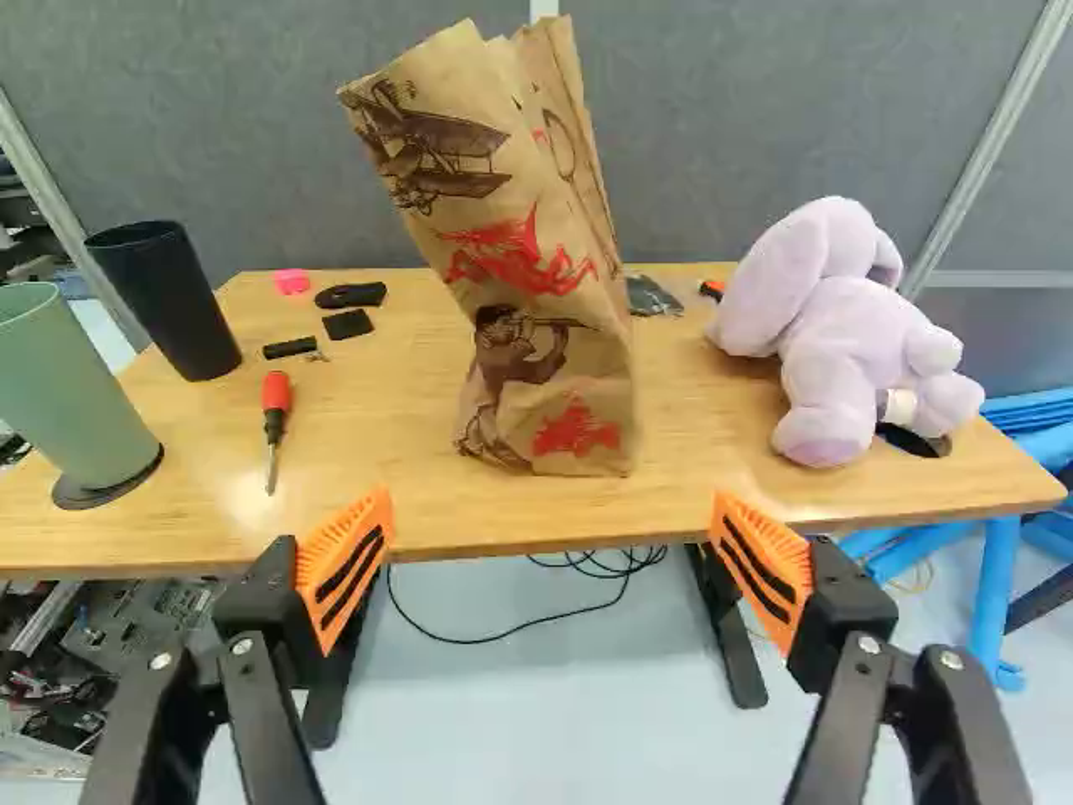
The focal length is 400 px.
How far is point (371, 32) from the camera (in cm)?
60.2
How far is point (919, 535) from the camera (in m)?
1.023
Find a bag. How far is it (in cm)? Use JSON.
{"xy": [475, 126], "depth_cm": 19.2}
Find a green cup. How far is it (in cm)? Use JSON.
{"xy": [106, 435], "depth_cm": 34.6}
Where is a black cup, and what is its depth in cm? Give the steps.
Location: (146, 259)
Endpoints: (138, 318), (203, 274)
Size in pixels = √((203 - 138)² + (318 - 274)²) = 78 px
Real size ≈ 8.1 cm
Depth = focal length · real size / size in pixels = 400 · 8.1 / 78 = 41.5 cm
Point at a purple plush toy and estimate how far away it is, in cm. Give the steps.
Location: (810, 297)
Endpoints: (761, 235), (885, 420)
Size in pixels = √((885 - 761)² + (420 - 235)²) = 223 px
Real size ≈ 23.4 cm
Depth = focal length · real size / size in pixels = 400 · 23.4 / 223 = 42.0 cm
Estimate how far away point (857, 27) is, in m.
0.629
